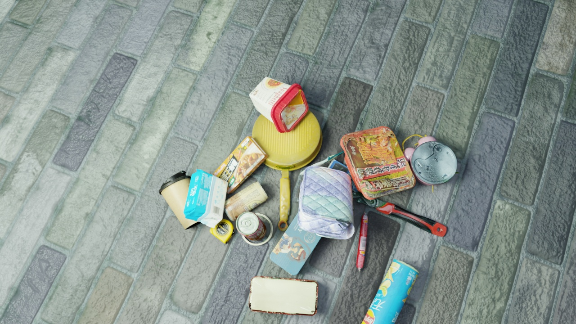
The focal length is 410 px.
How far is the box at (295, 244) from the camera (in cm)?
106.0
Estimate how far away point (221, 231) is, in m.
1.087
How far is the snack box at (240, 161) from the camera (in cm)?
111.9
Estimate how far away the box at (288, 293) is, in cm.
102.4
